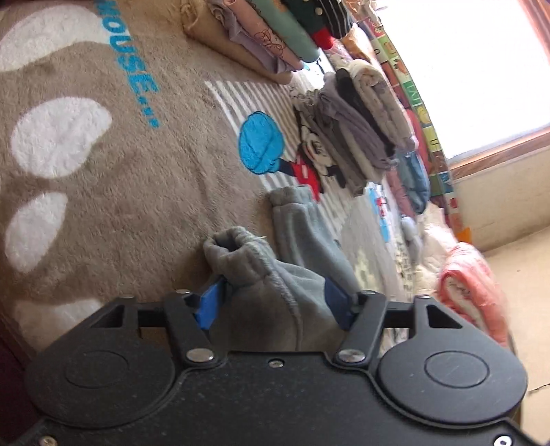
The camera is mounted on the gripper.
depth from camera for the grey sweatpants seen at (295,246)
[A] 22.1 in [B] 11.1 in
[B] 11.1 in
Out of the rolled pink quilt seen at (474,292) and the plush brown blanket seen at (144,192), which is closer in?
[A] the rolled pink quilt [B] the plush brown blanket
[B] the plush brown blanket
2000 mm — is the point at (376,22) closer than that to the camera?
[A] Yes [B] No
[A] Yes
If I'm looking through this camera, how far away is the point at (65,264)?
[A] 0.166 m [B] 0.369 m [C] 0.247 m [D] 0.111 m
[D] 0.111 m
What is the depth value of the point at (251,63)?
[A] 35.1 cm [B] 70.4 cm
[A] 35.1 cm
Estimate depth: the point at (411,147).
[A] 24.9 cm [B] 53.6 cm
[B] 53.6 cm
